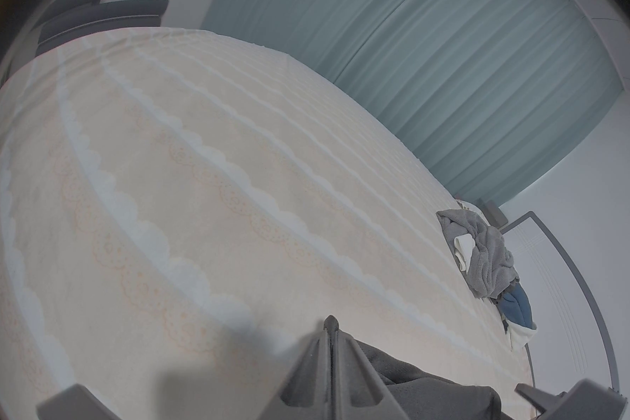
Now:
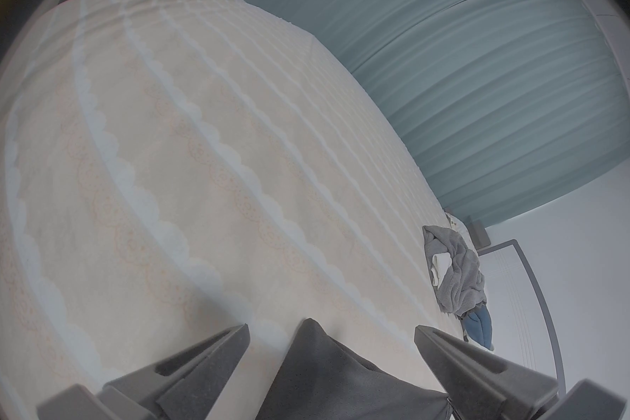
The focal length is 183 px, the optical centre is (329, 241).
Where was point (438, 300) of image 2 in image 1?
[469, 286]
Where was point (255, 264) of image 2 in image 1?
[249, 261]
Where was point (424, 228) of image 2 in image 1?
[438, 213]
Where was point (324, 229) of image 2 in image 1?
[328, 219]
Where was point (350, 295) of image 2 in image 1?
[372, 288]
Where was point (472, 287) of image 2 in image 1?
[502, 264]
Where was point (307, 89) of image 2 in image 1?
[289, 96]
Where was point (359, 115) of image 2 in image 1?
[348, 115]
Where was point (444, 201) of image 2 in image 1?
[452, 188]
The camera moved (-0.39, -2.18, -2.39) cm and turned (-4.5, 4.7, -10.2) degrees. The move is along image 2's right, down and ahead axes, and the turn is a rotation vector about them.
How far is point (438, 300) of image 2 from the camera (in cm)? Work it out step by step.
Same point in image 1: (469, 286)
Lens distortion: too large to triangulate
Estimated depth ≈ 38.8 cm
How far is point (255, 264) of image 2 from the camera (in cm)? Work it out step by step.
Same point in image 1: (249, 261)
Lens distortion: small
Without the rotation = (249, 261) rotated by (4.5, -4.7, 10.2) degrees = (230, 231)
Shift in y = 231 − 264 = -33 px
Pixels from centre = 231 − 241 = -10 px
Depth = (focal length × move down − pixels from centre × move ahead) ÷ shift = (183 × (-2.18) − (-10) × (-2.39)) ÷ (-33) = (-398.94 − 23.9) ÷ (-33) = -422.84 ÷ (-33) = 12.8 cm
